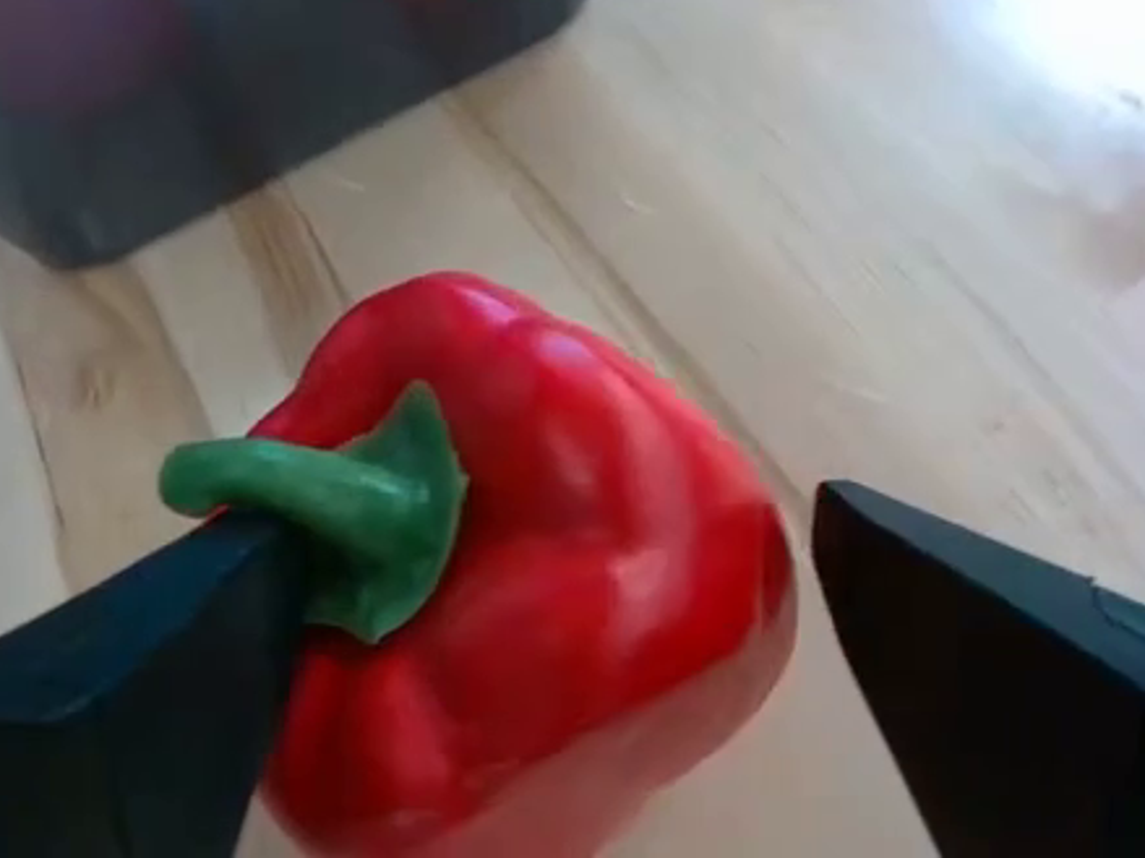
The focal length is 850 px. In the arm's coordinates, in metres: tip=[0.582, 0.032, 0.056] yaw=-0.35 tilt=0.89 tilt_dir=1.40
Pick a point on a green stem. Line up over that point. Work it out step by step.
Green stem: pixel (303, 507)
Spot straight below the gripper: (585, 536)
Error right in the picture ≈ -0.027 m
Error up in the picture ≈ -0.004 m
Picture right, in the arm's axes = (cos(yaw), sin(yaw)) = (cos(-0.35), sin(-0.35)) = (0.939, -0.343)
Picture up, in the arm's axes = (-sin(yaw), cos(yaw)) = (0.343, 0.939)
Move = error right × picture right + error up × picture up = -0.027 × (0.939, -0.343) + (-0.004) × (0.343, 0.939) = (-0.027, 0.006) m
Goal = tip + move = (0.582, 0.032) + (-0.027, 0.006) = (0.555, 0.038) m
Length of the move = √((-0.027)² + 0.006²) = 0.028 m
Lined up before the move (within 0.02 m)? 0.028 ≥ 0.02, so no
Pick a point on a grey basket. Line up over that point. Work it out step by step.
Grey basket: pixel (173, 76)
Spot straight below the gripper: (585, 536)
Error right in the picture ≈ -0.087 m
Error up in the picture ≈ 0.115 m
Picture right, in the arm's axes = (cos(yaw), sin(yaw)) = (cos(-0.35), sin(-0.35)) = (0.939, -0.343)
Picture up, in the arm's axes = (-sin(yaw), cos(yaw)) = (0.343, 0.939)
Move = error right × picture right + error up × picture up = -0.087 × (0.939, -0.343) + 0.115 × (0.343, 0.939) = (-0.042, 0.138) m
Goal = tip + move = (0.582, 0.032) + (-0.042, 0.138) = (0.540, 0.170) m
Length of the move = √((-0.042)² + 0.138²) = 0.144 m
Lined up before the move (within 0.02 m)? 0.144 ≥ 0.02, so no
